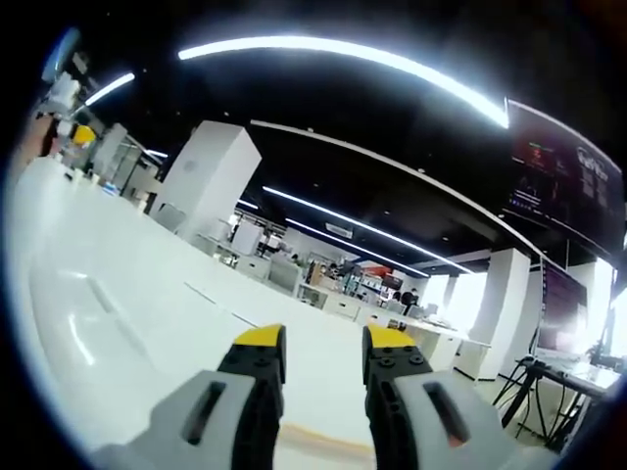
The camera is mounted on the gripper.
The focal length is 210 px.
measured depth of the spot at pixel (458, 300): 4.4 meters
range to the spot at pixel (423, 252): 4.7 meters
the spot at pixel (263, 84) to the spot at pixel (321, 257) straight line: 3.7 meters
camera range to the spot at pixel (172, 231): 1.4 meters
viewer distance to the spot at pixel (257, 191): 4.9 meters
closest between the spot at pixel (263, 84) and the spot at pixel (321, 257): the spot at pixel (263, 84)
